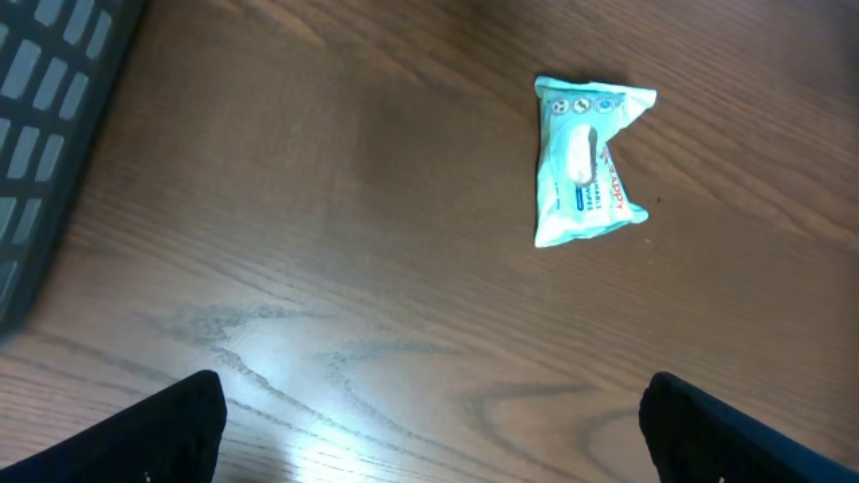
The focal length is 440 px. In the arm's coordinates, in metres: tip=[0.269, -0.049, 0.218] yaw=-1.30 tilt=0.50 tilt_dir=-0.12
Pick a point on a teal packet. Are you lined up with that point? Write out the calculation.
Teal packet: at (585, 208)
Going straight down, the gripper lands at: (366, 287)
Error right in the picture ≈ 0.165 m
Error up in the picture ≈ 0.062 m
Picture right, in the arm's axes = (cos(yaw), sin(yaw)) = (cos(-1.30), sin(-1.30)) = (0.267, -0.964)
Picture up, in the arm's axes = (-sin(yaw), cos(yaw)) = (0.964, 0.267)
Move = error right × picture right + error up × picture up = 0.165 × (0.267, -0.964) + 0.062 × (0.964, 0.267) = (0.104, -0.143) m
New position = tip + move = (0.269, -0.049) + (0.104, -0.143) = (0.373, -0.192) m
Length of the move = √(0.104² + (-0.143)²) = 0.177 m
Lined up (within 0.02 m)? 0.177 ≥ 0.02, so no
